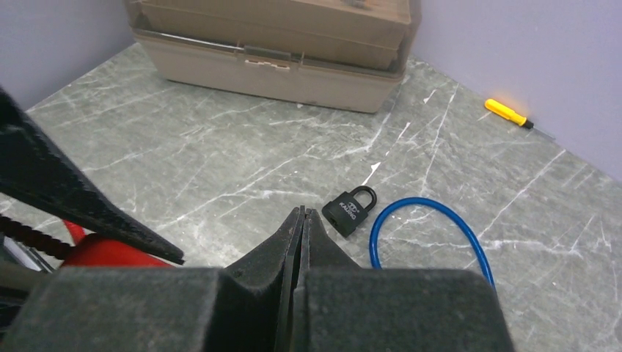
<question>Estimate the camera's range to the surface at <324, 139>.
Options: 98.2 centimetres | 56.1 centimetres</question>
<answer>56.1 centimetres</answer>
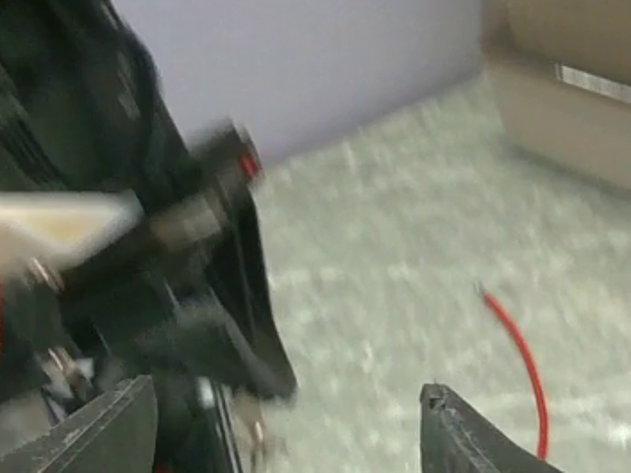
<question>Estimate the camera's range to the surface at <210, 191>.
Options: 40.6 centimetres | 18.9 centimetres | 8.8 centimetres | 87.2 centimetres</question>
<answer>18.9 centimetres</answer>
